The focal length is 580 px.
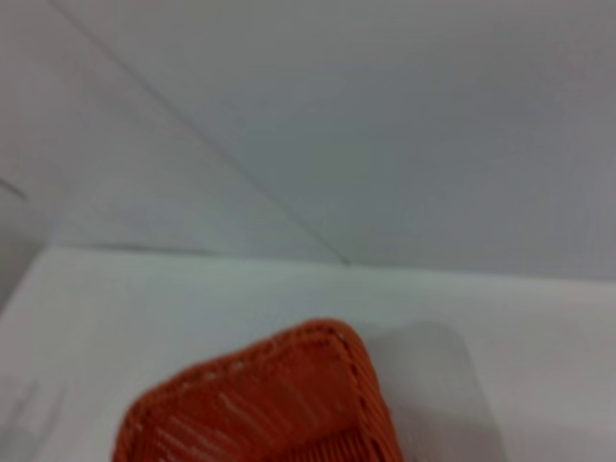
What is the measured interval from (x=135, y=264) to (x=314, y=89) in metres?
0.45

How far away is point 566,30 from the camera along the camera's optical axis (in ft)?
0.73

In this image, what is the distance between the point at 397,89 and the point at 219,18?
0.09 metres

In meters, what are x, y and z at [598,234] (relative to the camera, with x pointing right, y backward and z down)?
(0.166, -0.345, 0.001)

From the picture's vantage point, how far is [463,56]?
0.826 ft

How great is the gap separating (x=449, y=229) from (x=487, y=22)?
0.18 meters

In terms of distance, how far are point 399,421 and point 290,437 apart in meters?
0.09

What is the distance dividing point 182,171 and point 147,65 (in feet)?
0.41

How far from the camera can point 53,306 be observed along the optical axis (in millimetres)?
741

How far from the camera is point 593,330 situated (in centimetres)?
39.0

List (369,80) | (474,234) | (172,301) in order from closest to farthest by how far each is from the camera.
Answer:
(369,80) < (474,234) < (172,301)

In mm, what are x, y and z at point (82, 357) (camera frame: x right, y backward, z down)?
(-254, -644, 137)

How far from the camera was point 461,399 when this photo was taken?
40.0 centimetres

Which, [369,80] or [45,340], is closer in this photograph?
[369,80]

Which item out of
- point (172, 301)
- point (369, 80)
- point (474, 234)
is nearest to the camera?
point (369, 80)

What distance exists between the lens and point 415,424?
1.361 feet

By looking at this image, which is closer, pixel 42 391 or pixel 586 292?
pixel 586 292

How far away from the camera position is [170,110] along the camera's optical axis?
0.37 m

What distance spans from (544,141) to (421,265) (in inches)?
7.60

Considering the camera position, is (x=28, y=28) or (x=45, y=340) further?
(x=45, y=340)

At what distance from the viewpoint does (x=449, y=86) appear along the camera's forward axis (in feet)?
0.89

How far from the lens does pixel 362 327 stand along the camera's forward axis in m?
0.48

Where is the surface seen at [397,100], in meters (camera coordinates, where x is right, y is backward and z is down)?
(0.042, -0.291, -0.066)
